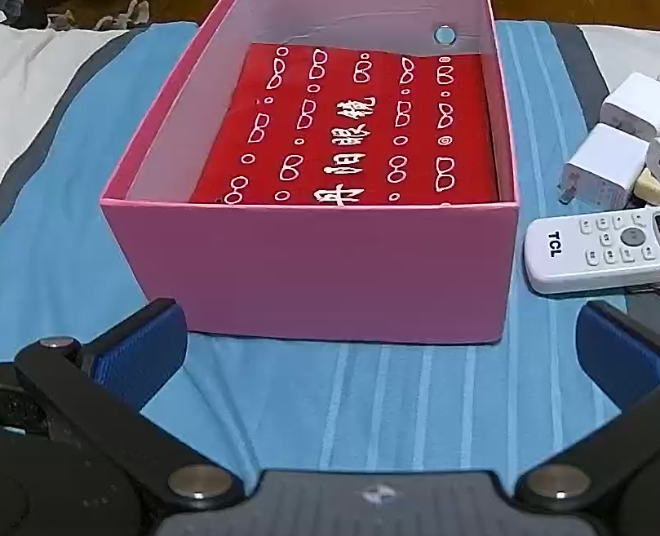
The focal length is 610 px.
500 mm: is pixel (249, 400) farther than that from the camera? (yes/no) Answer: No
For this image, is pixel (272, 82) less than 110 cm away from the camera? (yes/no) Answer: Yes
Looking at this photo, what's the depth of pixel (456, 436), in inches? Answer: 12.0 in
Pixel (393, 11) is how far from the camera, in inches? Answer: 18.5 in
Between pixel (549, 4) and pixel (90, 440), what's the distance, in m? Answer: 1.671 m
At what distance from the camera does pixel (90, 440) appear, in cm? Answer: 7.3 cm
